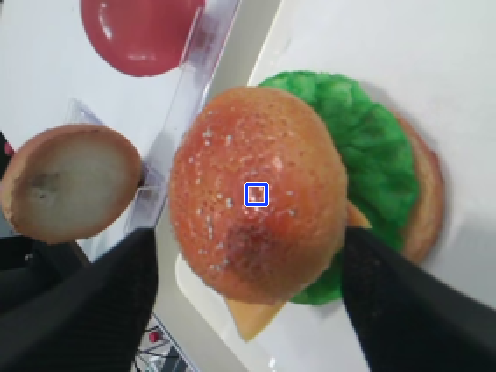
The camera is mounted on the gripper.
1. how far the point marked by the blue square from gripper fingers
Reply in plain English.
Around 1.9 cm to the point marked by the blue square.
